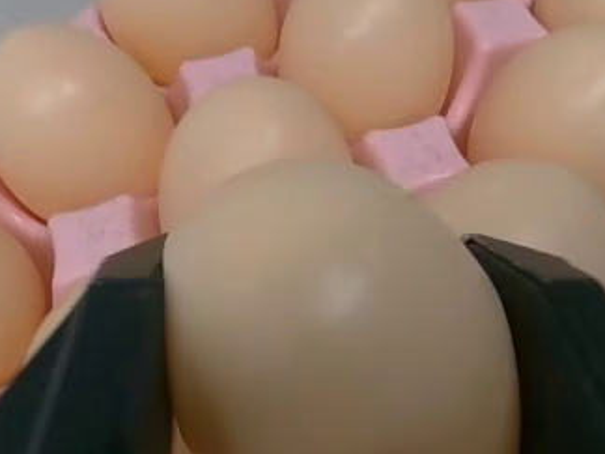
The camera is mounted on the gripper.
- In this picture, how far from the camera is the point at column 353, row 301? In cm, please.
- roughly 7.4 cm
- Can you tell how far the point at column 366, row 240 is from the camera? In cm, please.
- roughly 7.7 cm
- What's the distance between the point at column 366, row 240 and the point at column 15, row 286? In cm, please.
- roughly 7.6 cm
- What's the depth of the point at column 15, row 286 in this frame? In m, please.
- roughly 0.127 m
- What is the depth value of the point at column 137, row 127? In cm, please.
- roughly 14.5 cm
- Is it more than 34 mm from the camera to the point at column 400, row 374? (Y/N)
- Y
